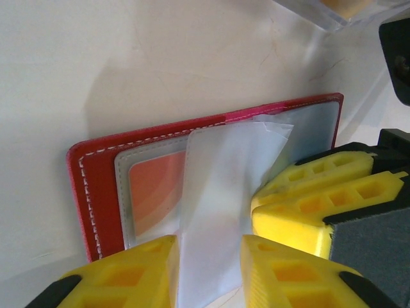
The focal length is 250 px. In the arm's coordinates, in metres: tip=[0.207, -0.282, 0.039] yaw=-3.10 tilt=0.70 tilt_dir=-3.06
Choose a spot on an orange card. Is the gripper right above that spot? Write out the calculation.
Orange card: at (154, 193)
Where the gripper would land: (184, 225)
Gap right in the picture ≈ -0.011 m
Gap up in the picture ≈ 0.019 m
Picture right, in the arm's axes = (cos(yaw), sin(yaw)) = (cos(-3.10), sin(-3.10)) = (-0.999, -0.042)
Picture up, in the arm's axes = (-sin(yaw), cos(yaw)) = (0.042, -0.999)
Move = gap right * picture right + gap up * picture up = -0.011 * (-0.999, -0.042) + 0.019 * (0.042, -0.999) = (0.012, -0.019) m
Goal = tip + move = (0.207, -0.282) + (0.012, -0.019) = (0.219, -0.301) m
Length of the move = sqrt(0.012^2 + (-0.019)^2) = 0.022 m
Lined up (within 0.02 m)? 0.022 >= 0.02, so no
